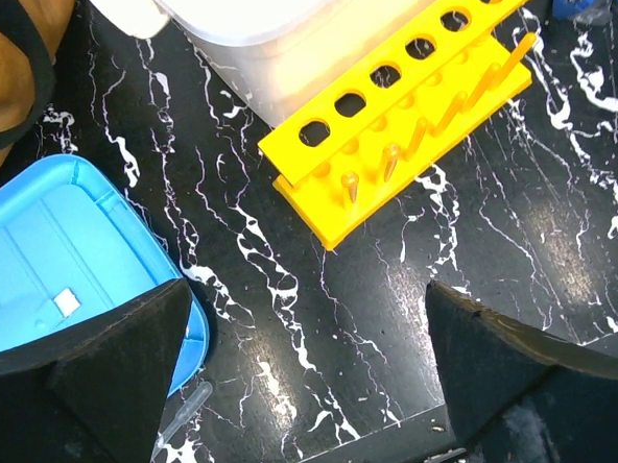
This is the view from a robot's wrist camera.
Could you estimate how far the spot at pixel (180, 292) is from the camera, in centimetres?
That's 13.8 cm.
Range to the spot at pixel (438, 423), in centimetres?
It's about 32.5 cm away.
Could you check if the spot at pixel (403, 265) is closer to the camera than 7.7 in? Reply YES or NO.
NO
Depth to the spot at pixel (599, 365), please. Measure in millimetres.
Depth: 72 mm.
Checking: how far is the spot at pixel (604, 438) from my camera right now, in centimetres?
Approximately 6.0 cm.
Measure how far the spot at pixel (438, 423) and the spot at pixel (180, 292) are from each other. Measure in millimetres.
Looks like 274 mm.
